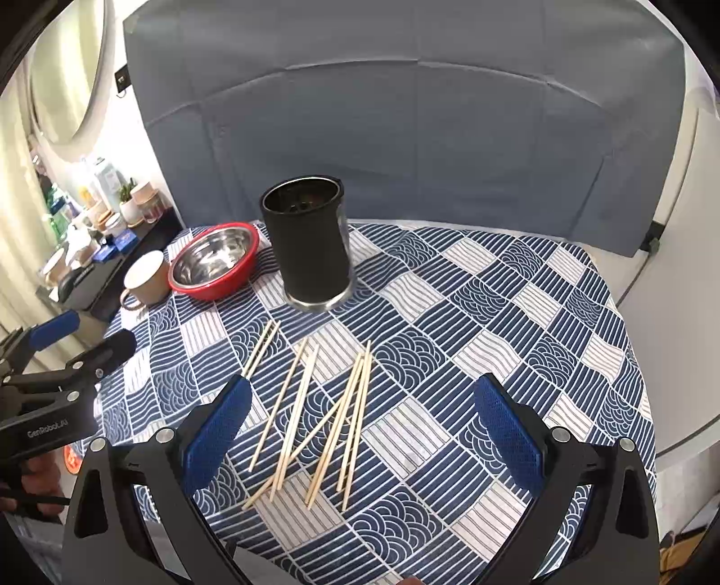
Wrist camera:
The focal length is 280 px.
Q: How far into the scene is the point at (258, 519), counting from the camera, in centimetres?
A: ~21.4 cm.
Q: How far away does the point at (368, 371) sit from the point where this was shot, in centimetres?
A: ~33.0 cm.
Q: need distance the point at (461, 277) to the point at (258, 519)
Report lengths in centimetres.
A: ~44.2 cm.
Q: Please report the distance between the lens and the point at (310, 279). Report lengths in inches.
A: ~14.4 in.
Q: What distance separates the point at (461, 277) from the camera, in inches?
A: ~16.8 in.
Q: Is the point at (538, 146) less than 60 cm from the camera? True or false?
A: True.
